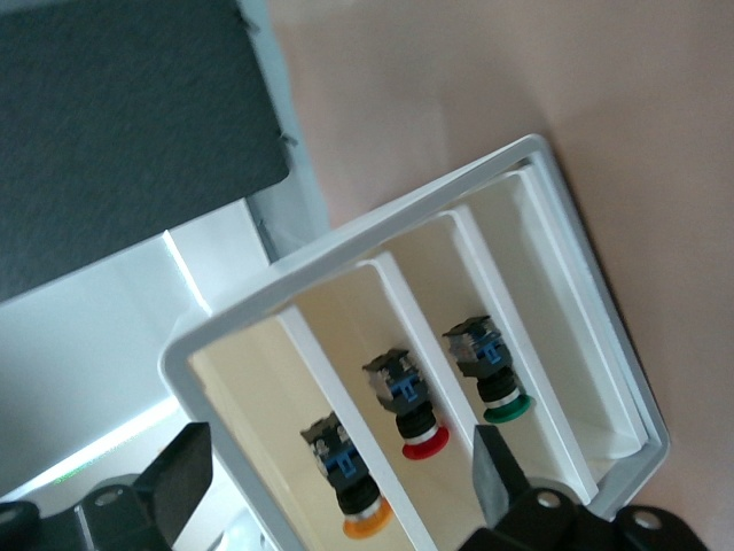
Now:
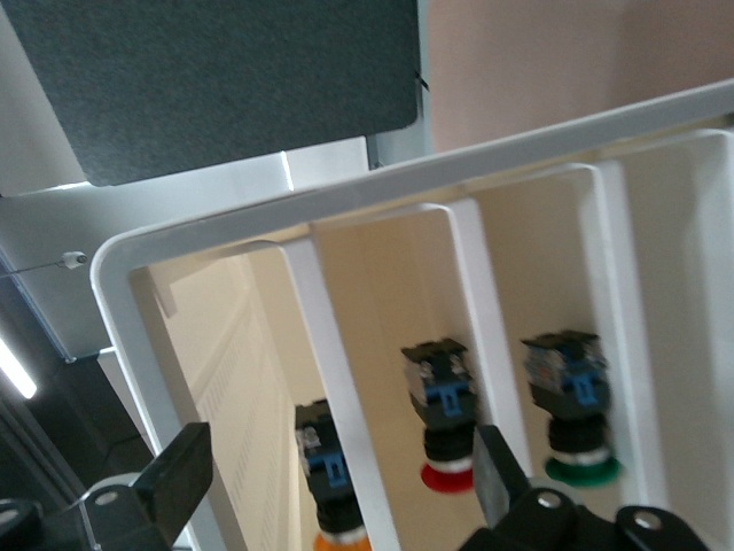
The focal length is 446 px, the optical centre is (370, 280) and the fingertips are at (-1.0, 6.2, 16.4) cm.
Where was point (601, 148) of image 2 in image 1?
[454, 200]
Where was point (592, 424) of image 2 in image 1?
[503, 375]
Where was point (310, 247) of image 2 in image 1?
[295, 310]
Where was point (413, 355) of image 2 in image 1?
[373, 367]
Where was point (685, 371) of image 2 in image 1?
[550, 322]
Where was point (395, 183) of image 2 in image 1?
[339, 255]
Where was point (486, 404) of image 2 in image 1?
[434, 382]
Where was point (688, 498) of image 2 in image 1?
[573, 402]
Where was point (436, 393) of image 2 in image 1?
[397, 388]
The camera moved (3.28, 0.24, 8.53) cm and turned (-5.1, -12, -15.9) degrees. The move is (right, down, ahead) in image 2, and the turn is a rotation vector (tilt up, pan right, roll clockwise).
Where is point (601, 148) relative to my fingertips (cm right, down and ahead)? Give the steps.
Same point in image 1: (454, 200)
Lens distortion: small
With the camera's turn undone = (454, 200) rotated by (5.1, 12, 15.9) degrees = (585, 194)
Disparity in y = 194 - 148 = 46 px
Pixels from centre = 194 - 280 = -86 px
Depth = (focal length × move down - pixels from centre × move ahead) / disparity = (446 × 0.24 - (-86) × 8.53) / 46 = (107.04 - (-733.58)) / 46 = 840.62 / 46 = 18.3 cm
Right of the camera = (x - centre x) × depth / focal length = (601 - 370) × 18.3 / 446 = 9.5 cm
Down from the camera = (y - centre y) × depth / focal length = (148 - 280) × 18.3 / 446 = -5.4 cm
From the fingertips = (right, down, depth) - fingertips = (9.5, -5.4, 18.3) - (-1.0, 6.2, 16.4) = (10.5, -11.6, 1.9) cm
Would closing now pinch that exact spot? no
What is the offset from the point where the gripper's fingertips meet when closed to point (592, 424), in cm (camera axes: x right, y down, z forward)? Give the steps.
Same point in image 1: (503, 375)
Lens distortion: small
With the camera's turn undone = (503, 375) rotated by (5.1, 12, 15.9) degrees = (579, 389)
Disparity in y = 389 - 424 = -35 px
Pixels from centre = 389 - 280 = 109 px
Depth = (focal length × move down - pixels from centre × move ahead) / disparity = (446 × 0.24 - 109 × 8.53) / (-35) = (107.04 - 929.77) / (-35) = -822.73 / (-35) = 23.5 cm
Right of the camera ≈ 11.8 cm
Down from the camera ≈ 7.7 cm
From the fingertips = (right, down, depth) - fingertips = (11.8, 7.7, 23.5) - (-1.0, 6.2, 16.4) = (12.8, 1.5, 7.1) cm
Would closing now pinch that exact spot? no
